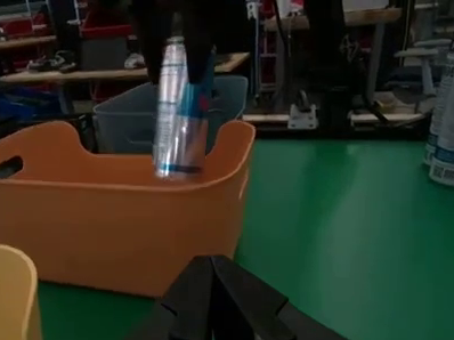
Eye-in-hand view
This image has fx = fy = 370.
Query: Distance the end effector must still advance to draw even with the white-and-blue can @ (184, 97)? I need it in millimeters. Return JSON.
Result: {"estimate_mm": 238}
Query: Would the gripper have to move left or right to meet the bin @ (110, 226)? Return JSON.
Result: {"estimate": "left"}
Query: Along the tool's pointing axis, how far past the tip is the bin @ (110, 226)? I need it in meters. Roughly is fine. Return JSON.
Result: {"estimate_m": 0.19}
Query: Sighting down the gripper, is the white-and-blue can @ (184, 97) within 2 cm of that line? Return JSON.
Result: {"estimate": false}
